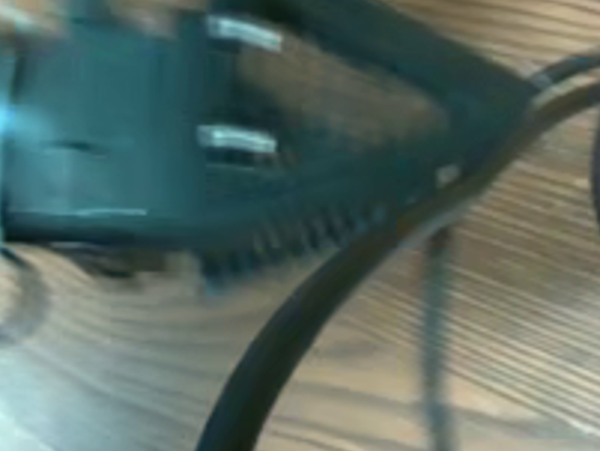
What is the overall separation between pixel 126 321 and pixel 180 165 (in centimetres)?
30.5

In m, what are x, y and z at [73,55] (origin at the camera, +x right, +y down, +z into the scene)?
(-0.047, -0.035, 0.194)

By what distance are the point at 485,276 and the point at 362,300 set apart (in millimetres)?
53

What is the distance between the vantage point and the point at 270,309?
41.7 centimetres

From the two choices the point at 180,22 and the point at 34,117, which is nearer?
the point at 180,22

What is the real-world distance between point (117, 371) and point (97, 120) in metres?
0.302

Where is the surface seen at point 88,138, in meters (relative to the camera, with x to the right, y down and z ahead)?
(-0.043, -0.017, 0.191)

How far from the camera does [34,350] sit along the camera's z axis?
51.7 cm

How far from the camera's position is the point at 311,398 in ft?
1.312

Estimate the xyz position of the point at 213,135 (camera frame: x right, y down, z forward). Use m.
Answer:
(-0.017, -0.017, 0.184)

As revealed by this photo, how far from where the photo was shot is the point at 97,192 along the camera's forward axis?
189 mm

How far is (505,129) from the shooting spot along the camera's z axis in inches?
7.94

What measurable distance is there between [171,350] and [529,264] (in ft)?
0.588

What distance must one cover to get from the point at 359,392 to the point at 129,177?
221 millimetres

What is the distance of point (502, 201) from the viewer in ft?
1.173

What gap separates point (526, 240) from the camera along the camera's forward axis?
0.351m

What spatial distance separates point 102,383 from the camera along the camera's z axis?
1.572 ft

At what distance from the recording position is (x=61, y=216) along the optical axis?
0.193 metres

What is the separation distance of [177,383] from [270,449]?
61 millimetres
